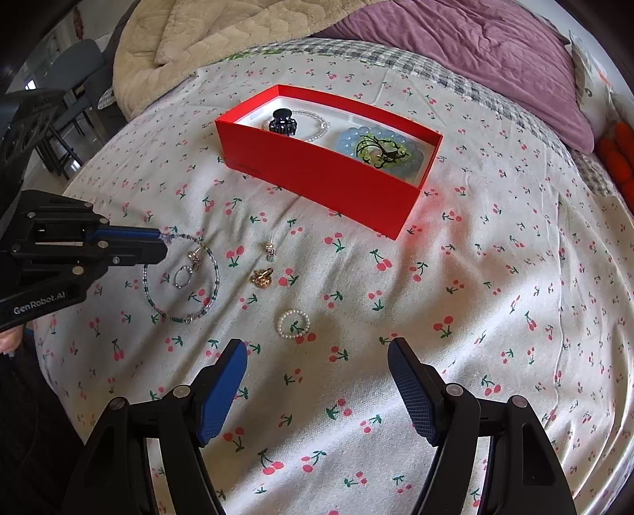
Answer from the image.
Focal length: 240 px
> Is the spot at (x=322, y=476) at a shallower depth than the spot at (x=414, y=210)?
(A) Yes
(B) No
A
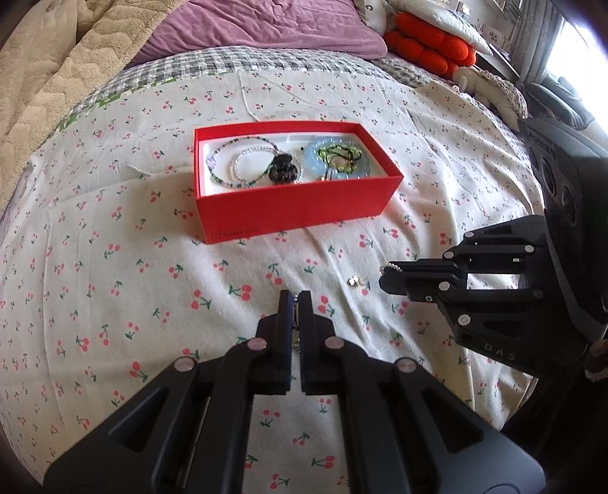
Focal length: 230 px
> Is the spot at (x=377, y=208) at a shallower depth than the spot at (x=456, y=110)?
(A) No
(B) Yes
B
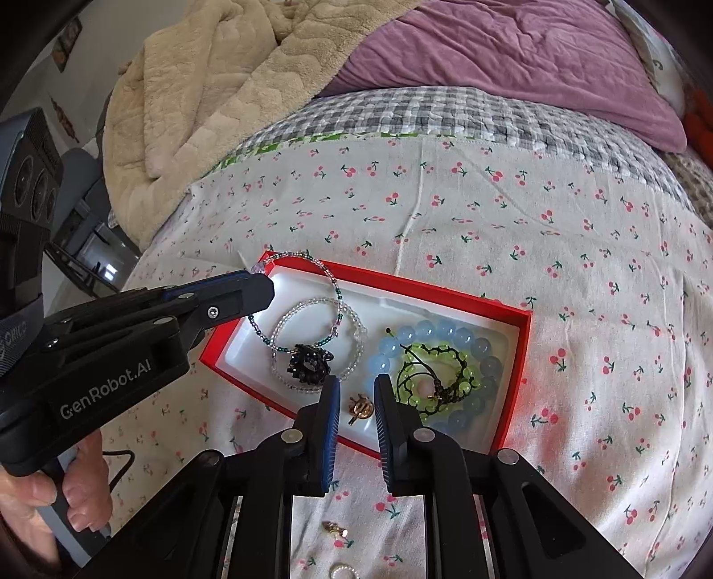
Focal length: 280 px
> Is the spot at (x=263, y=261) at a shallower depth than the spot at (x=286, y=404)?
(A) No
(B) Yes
A
